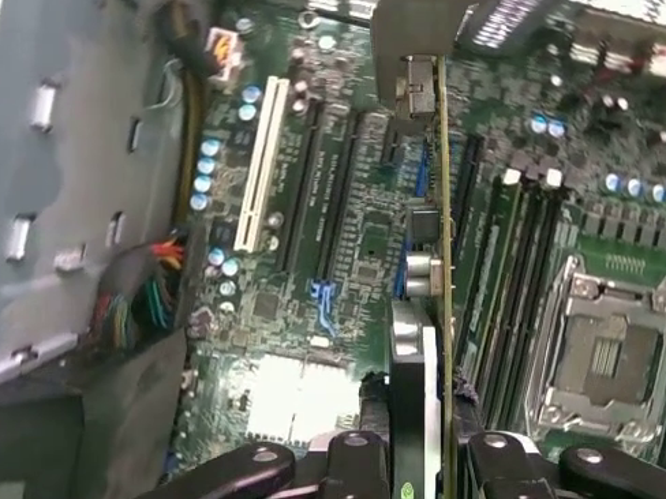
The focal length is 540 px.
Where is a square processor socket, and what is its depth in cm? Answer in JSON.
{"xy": [607, 341], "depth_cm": 28.8}
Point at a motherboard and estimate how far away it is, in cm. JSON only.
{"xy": [602, 160], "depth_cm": 28.6}
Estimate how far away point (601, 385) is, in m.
0.288
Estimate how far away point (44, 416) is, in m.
0.150
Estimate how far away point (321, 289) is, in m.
0.268
